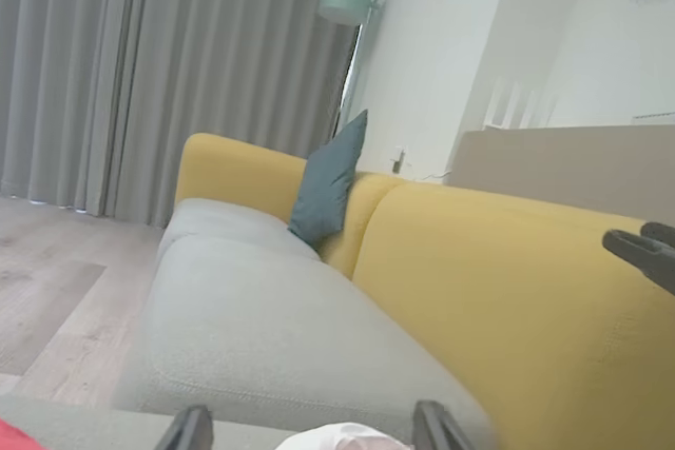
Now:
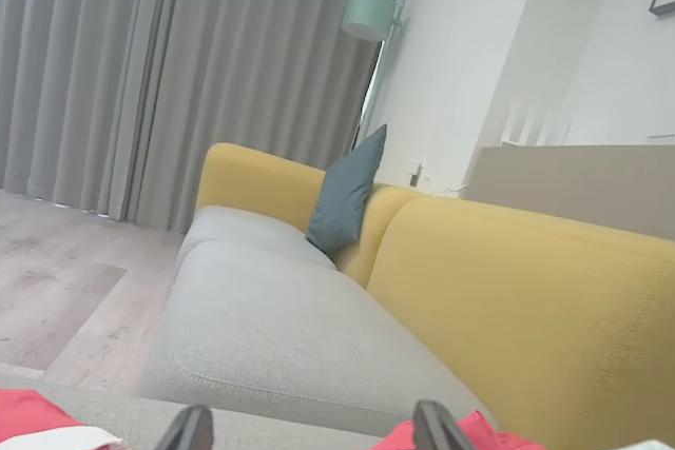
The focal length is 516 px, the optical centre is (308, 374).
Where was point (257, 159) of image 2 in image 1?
[237, 149]
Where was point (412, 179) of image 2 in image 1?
[395, 166]
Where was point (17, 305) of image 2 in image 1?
out of view
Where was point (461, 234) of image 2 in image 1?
[447, 222]
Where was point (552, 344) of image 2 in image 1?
[544, 334]
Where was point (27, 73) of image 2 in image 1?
out of view
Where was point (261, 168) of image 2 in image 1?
[240, 158]
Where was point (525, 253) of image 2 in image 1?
[514, 240]
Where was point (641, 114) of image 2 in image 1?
[625, 94]
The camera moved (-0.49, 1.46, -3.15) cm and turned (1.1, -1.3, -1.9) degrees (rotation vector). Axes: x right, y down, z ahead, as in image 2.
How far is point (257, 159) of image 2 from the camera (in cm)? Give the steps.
Match in image 1: (237, 149)
Lens distortion: small
Without the rotation = (237, 149) rotated by (-1.1, 1.3, 1.9) degrees = (257, 159)
Disparity in x = 257 − 257 = 0 px, too small to triangulate
Depth by eye ≈ 279.6 cm
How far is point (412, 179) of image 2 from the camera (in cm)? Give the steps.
Match in image 1: (395, 166)
Lens distortion: small
Without the rotation = (395, 166) rotated by (-1.1, 1.3, 1.9) degrees = (413, 180)
Disparity in x = 413 − 412 = 1 px, too small to triangulate
Depth by eye ≈ 243.9 cm
